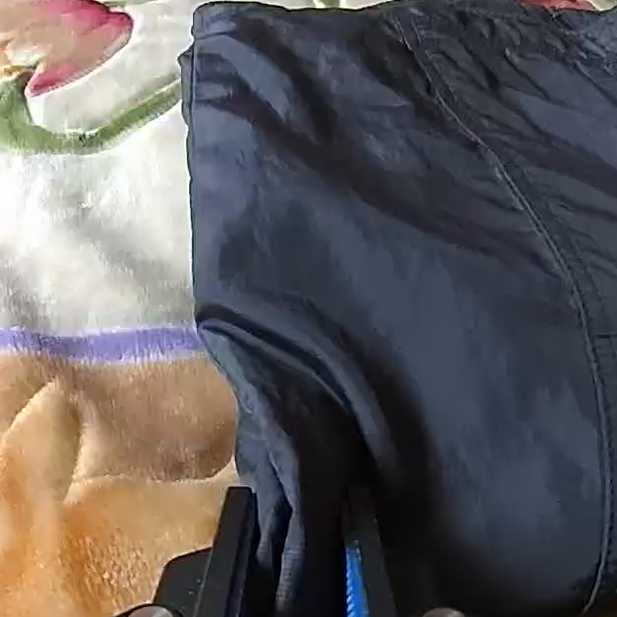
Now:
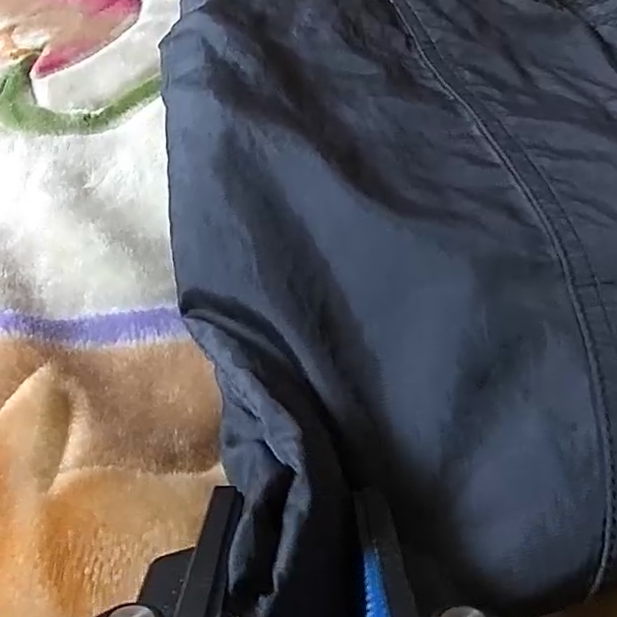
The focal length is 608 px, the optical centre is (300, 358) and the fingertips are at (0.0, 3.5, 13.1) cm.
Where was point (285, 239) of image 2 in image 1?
[308, 263]
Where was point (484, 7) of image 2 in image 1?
[497, 65]
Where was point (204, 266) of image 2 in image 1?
[225, 284]
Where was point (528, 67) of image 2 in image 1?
[541, 124]
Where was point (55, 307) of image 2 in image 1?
[60, 324]
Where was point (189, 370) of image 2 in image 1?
[192, 385]
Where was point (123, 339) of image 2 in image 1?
[127, 357]
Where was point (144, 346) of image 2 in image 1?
[148, 363]
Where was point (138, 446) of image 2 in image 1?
[146, 455]
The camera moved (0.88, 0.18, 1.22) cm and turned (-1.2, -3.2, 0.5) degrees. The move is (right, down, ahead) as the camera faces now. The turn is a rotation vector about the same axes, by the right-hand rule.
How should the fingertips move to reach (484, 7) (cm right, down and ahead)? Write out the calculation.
In image 1: (497, 65)
Lens distortion: too large to triangulate
Depth by eye ≈ 23.2 cm
Right of the camera ≈ 8.3 cm
Down from the camera ≈ -15.8 cm
Offset = (right, down, depth) − fingertips = (8.3, -15.8, 23.2) − (0.0, 3.5, 13.1) = (8.3, -19.3, 10.1) cm
Between the fingers? no
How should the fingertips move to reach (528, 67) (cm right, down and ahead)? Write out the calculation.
In image 1: (541, 124)
Lens distortion: too large to triangulate
Depth by eye ≈ 20.6 cm
Right of the camera ≈ 8.9 cm
Down from the camera ≈ -11.4 cm
Offset = (right, down, depth) − fingertips = (8.9, -11.4, 20.6) − (0.0, 3.5, 13.1) = (8.9, -14.9, 7.5) cm
Between the fingers? no
